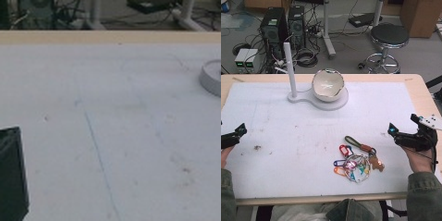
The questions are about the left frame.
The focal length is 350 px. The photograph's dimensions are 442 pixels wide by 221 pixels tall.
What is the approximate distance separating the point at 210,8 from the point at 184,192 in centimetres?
244.7

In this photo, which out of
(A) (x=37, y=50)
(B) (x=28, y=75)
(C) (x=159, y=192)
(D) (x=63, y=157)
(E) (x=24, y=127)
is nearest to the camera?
(C) (x=159, y=192)

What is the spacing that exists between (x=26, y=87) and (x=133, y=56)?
5.04 inches

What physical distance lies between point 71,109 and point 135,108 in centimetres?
5.7

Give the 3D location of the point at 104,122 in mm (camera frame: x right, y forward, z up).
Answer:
(-4, 296, -10)

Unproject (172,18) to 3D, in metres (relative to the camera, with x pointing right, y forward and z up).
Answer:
(0.405, 2.246, 0.597)

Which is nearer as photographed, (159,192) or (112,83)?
(159,192)

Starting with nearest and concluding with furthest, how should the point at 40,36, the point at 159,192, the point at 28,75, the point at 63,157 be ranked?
1. the point at 159,192
2. the point at 63,157
3. the point at 28,75
4. the point at 40,36

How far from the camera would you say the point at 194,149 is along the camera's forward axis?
0.275 m

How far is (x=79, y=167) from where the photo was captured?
0.253 metres

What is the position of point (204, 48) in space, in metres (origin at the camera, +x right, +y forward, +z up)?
(0.118, 0.429, 0.078)

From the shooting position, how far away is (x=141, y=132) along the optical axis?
28.9cm

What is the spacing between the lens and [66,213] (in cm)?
22.0

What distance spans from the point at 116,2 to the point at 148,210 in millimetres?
2302

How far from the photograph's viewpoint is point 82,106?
313 mm

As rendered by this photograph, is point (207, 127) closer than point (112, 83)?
Yes

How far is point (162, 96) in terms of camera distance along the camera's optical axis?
33.4cm

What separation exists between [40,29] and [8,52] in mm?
1357

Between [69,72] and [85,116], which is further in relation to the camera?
[69,72]

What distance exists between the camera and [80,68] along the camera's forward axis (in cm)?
36.7

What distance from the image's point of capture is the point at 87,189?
237mm

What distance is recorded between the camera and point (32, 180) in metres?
0.241

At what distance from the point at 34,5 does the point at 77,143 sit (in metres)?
1.469
